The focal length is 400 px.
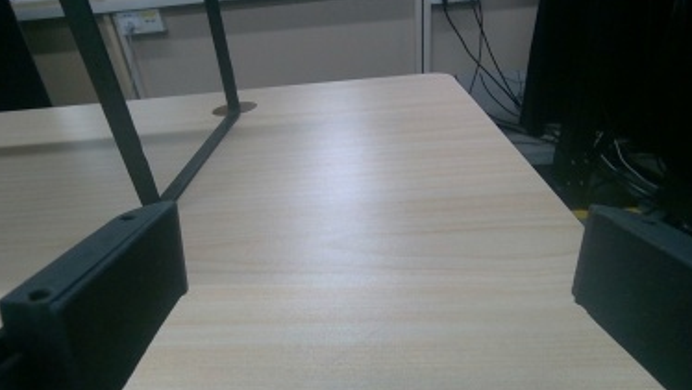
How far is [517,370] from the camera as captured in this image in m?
0.155

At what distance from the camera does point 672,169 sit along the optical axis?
1253 mm

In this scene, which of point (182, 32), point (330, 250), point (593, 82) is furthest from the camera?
point (182, 32)

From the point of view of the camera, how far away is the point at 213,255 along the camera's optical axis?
0.737 feet

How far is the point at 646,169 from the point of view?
1374mm

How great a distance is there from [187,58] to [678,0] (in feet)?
5.421

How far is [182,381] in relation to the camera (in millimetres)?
159

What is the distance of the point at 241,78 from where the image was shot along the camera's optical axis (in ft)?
5.192

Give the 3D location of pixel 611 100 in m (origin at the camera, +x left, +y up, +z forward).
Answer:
(-0.831, 0.296, 1.260)

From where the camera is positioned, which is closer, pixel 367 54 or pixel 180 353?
pixel 180 353

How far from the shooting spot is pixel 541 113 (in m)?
1.321

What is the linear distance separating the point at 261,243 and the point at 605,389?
172mm

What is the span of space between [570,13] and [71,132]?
51.76 inches

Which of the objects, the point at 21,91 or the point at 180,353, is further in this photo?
the point at 21,91

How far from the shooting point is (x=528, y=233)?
8.76 inches

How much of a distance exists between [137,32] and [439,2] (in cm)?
117.9

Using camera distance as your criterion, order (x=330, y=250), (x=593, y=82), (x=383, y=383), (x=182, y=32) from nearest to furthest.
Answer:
1. (x=383, y=383)
2. (x=330, y=250)
3. (x=593, y=82)
4. (x=182, y=32)

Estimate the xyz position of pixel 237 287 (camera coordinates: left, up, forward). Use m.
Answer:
(0.055, -0.046, 0.203)

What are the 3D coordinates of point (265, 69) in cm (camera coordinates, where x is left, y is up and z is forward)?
(31.5, 49.2, 155.8)

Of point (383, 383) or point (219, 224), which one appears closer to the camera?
point (383, 383)

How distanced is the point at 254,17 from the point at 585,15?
3.537ft

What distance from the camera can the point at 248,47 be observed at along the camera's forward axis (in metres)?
1.513

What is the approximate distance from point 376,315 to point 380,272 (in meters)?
0.029
